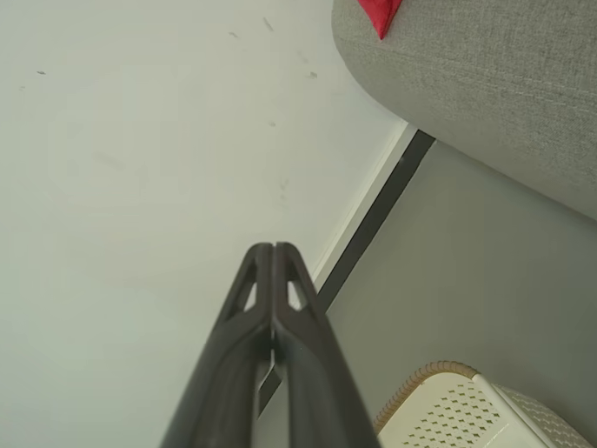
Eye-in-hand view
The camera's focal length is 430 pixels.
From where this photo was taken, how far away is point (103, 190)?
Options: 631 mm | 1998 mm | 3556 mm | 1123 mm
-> 631 mm
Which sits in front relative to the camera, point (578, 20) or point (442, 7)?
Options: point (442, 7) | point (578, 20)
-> point (578, 20)
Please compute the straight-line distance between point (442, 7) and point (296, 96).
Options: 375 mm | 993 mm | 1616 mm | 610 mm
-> 375 mm
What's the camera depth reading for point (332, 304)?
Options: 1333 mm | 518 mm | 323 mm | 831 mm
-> 831 mm
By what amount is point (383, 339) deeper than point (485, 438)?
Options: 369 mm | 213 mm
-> 213 mm
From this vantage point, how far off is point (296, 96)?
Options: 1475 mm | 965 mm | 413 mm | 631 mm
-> 631 mm
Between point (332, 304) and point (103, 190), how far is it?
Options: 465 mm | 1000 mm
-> 465 mm
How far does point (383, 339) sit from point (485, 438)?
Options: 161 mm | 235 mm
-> 235 mm
